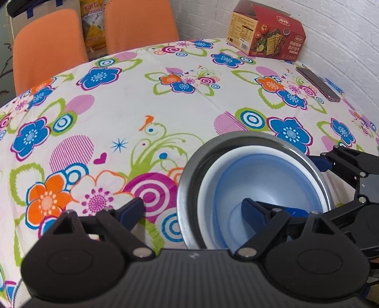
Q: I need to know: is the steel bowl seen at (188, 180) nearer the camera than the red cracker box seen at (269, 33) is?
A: yes
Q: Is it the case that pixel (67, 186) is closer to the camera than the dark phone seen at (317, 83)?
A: yes
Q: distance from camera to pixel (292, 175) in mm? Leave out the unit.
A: 137
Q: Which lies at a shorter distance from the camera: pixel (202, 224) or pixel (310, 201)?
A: pixel (202, 224)
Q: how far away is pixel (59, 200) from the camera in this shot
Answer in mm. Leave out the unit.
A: 144
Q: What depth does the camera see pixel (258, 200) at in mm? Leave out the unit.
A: 149
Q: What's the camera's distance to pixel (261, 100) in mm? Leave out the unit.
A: 282
